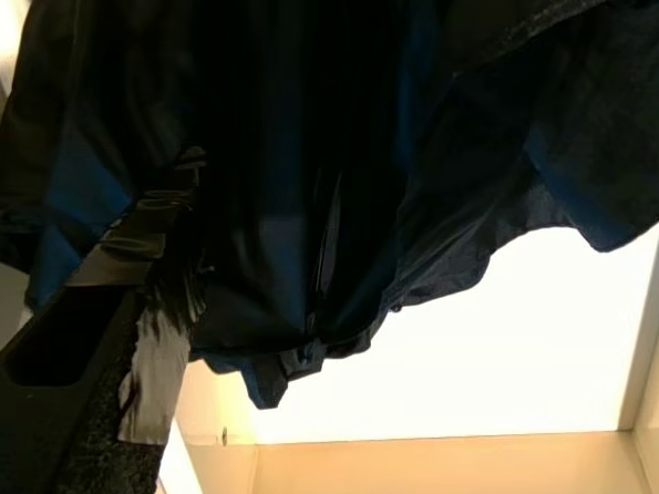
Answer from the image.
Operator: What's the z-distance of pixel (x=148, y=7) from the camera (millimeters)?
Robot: 128 millimeters
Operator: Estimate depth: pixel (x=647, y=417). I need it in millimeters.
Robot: 306 millimeters
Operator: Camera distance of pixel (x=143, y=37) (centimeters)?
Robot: 12.8 centimeters
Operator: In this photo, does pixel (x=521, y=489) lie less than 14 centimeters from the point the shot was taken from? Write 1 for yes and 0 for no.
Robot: 0
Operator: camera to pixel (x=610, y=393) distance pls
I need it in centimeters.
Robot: 31.2 centimeters
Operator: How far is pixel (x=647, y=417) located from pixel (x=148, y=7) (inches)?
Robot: 10.9 inches
